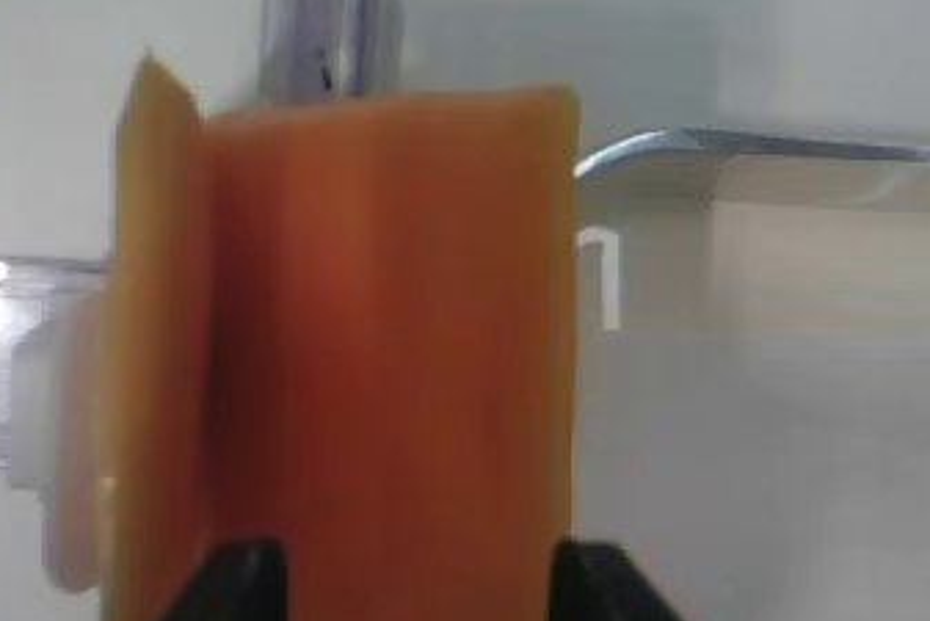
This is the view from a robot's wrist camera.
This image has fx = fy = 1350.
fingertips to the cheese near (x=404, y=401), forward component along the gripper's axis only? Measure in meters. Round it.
Something like 0.04 m.

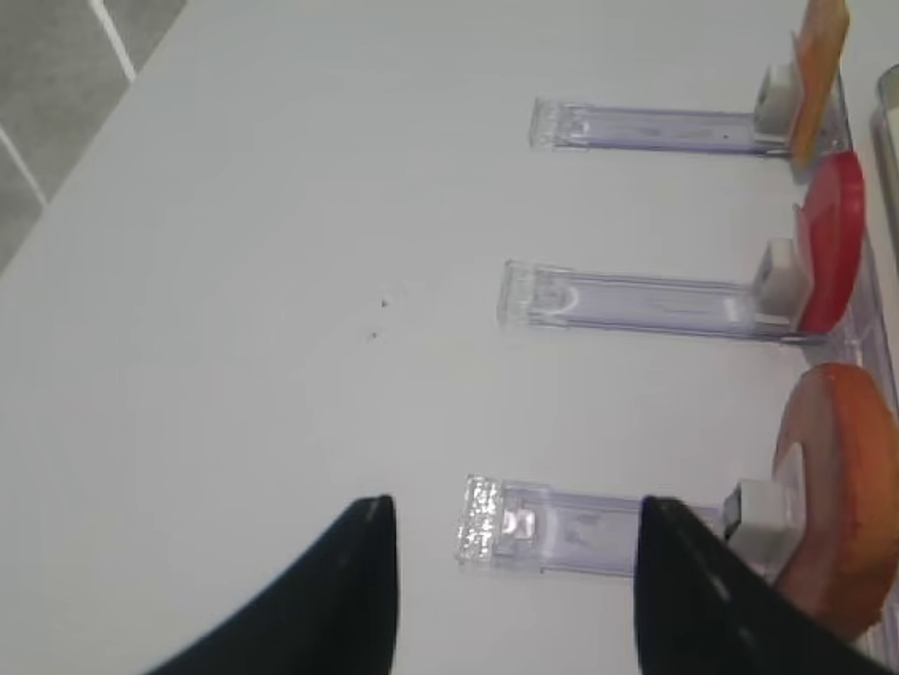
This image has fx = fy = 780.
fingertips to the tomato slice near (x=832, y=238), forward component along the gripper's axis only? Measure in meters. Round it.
Something like 0.23 m.

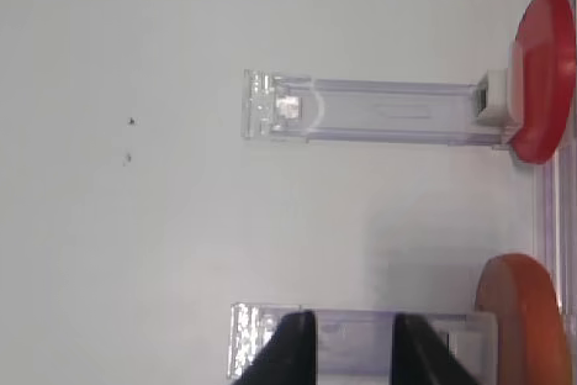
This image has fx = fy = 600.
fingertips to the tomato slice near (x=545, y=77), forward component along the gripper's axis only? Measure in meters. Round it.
Something like 0.18 m.

